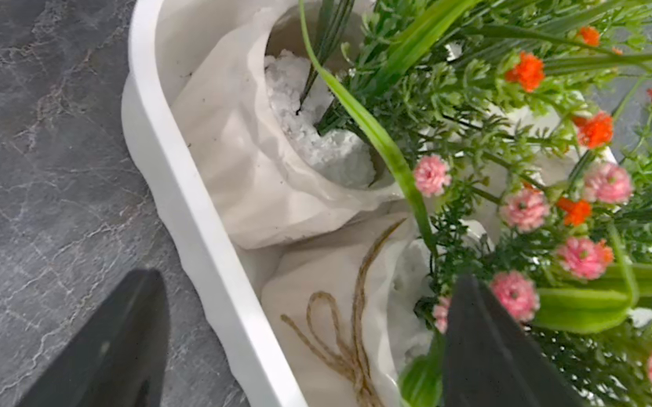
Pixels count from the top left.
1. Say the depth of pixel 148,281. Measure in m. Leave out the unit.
0.086
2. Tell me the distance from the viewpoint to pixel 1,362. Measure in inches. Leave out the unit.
7.4
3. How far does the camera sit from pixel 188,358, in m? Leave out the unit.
0.231
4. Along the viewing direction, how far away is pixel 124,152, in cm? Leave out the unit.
24.3
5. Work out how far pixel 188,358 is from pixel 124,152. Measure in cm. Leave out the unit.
9.4
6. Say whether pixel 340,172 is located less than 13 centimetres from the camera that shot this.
No
